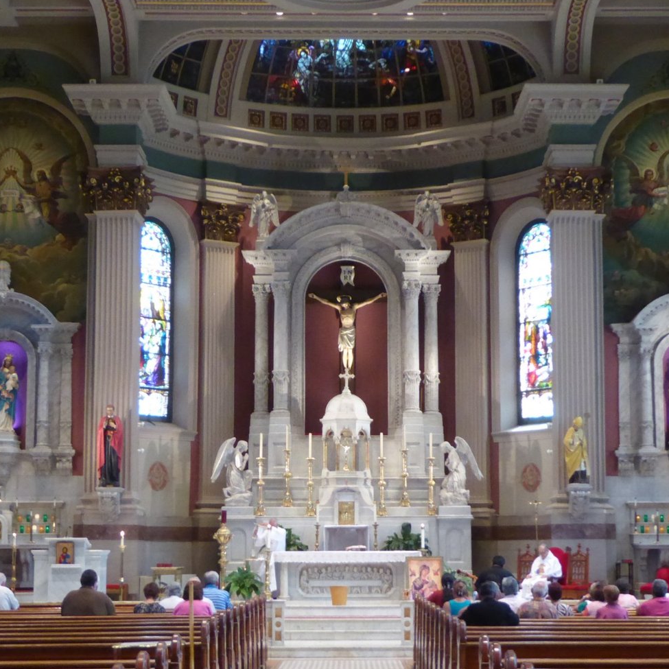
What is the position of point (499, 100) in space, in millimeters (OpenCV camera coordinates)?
(3378, -4777, 27452)

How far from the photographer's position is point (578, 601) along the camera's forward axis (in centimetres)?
2152

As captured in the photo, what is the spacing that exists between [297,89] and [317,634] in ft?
44.4

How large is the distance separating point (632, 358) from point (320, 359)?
6432 mm

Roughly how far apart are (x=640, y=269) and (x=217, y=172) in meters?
8.78

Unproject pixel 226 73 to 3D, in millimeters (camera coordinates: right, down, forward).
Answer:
(-2233, -5369, 27730)

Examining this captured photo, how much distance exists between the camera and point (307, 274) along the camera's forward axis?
89.1ft

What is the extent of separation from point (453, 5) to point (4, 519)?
40.6 ft

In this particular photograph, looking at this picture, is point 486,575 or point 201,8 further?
point 201,8

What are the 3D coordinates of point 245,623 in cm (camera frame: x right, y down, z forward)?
(-93, 304, 1402)

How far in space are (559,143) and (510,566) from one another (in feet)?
26.6

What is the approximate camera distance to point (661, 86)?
26.0 metres

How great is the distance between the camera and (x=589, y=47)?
82.5 feet

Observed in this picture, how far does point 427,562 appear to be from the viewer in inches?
775

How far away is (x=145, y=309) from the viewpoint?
1055 inches

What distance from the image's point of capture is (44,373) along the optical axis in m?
25.1

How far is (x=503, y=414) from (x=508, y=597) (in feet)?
35.9

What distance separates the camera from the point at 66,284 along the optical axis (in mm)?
25555

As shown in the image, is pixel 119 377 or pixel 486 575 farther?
pixel 119 377

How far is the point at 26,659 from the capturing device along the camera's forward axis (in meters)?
8.20

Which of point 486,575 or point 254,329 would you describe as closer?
point 486,575
